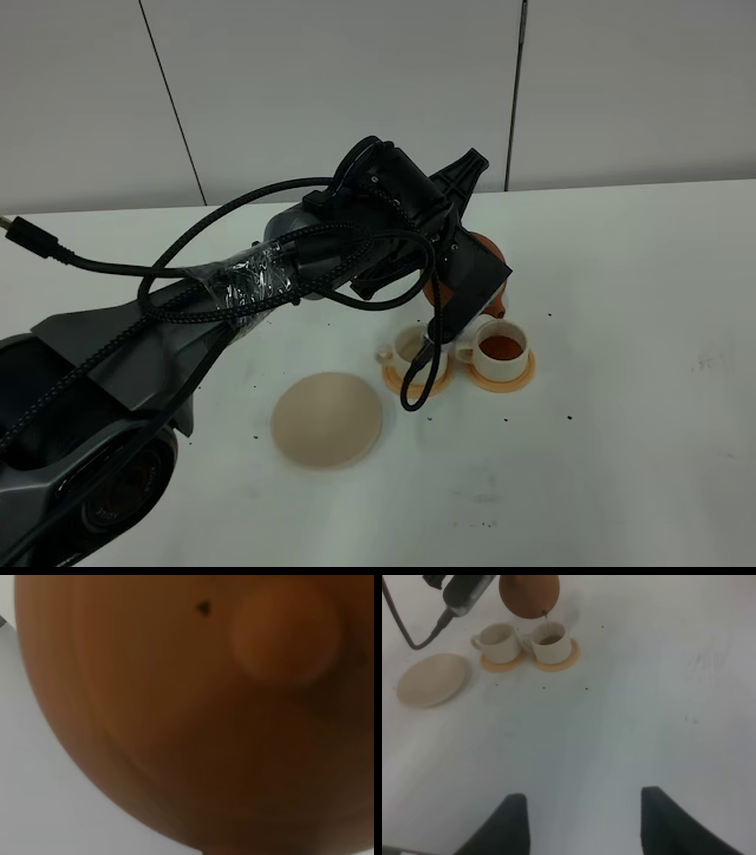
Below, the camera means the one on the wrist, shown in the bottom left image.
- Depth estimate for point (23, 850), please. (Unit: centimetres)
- 31.2cm
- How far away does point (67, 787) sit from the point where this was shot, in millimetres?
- 318mm
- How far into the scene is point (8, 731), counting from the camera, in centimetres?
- 30.8cm
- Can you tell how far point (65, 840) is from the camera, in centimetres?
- 31.8cm
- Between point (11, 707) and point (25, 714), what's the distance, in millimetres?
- 6mm
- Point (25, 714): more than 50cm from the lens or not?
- no
